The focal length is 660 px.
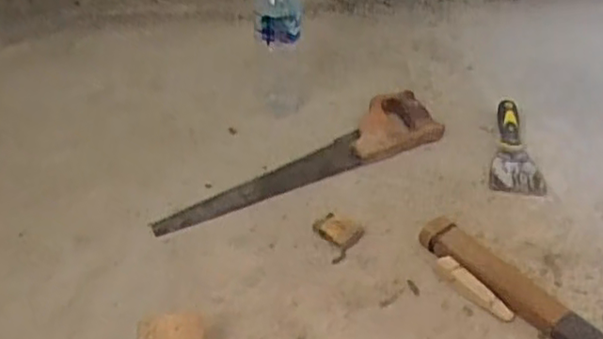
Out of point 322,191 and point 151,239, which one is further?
point 322,191

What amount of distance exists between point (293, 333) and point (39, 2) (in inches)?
31.47

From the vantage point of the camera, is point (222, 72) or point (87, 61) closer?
point (87, 61)

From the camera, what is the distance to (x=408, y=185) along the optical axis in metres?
0.853

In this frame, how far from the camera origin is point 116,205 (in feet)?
2.621

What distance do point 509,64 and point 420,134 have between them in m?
0.327

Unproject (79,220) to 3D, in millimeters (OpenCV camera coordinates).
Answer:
(-261, 60, 772)

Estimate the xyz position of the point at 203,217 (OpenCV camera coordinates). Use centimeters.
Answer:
(-11.6, 5.7, 78.0)

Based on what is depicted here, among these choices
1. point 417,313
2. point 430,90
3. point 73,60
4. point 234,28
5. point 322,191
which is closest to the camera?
point 417,313

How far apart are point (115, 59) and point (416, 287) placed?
587mm

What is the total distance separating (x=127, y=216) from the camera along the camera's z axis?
789 mm

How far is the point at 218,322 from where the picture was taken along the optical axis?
650mm

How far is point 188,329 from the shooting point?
60.6 centimetres

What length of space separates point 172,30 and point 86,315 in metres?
0.627

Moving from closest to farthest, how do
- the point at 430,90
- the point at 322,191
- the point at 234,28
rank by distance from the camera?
the point at 322,191 < the point at 430,90 < the point at 234,28

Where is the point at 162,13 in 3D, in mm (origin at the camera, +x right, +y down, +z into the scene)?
(-247, -277, 1169)

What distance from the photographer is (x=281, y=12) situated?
89.2 centimetres

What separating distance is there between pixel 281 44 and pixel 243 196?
9.06 inches

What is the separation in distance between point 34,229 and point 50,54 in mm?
313

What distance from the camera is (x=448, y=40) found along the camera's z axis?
1.173 meters

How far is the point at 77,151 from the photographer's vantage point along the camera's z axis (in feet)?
2.777

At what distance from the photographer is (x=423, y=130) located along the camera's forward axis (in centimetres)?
92.6

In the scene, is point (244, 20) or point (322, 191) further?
point (244, 20)
